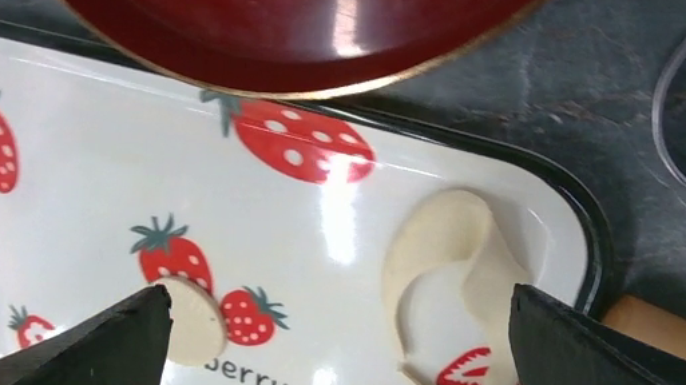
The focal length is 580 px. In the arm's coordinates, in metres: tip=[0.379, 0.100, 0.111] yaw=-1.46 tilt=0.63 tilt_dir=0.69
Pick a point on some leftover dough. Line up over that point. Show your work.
Leftover dough: pixel (444, 223)
Spot straight below the gripper: (429, 194)
Error right in the image ~ 0.008 m
Error up in the image ~ -0.011 m
Image right, in the arm's axes = (cos(yaw), sin(yaw)) = (cos(-1.46), sin(-1.46)) = (0.111, -0.994)
Image up, in the arm's axes = (-sin(yaw), cos(yaw)) = (0.994, 0.111)
Move = error right * image right + error up * image up = 0.008 * (0.111, -0.994) + (-0.011) * (0.994, 0.111) = (-0.010, -0.009) m
Goal = tip + move = (0.379, 0.100) + (-0.010, -0.009) = (0.369, 0.091) m
Distance to move = sqrt((-0.010)**2 + (-0.009)**2) = 0.013 m
Lined up before moving (within 0.02 m)? 0.013 < 0.02, so yes
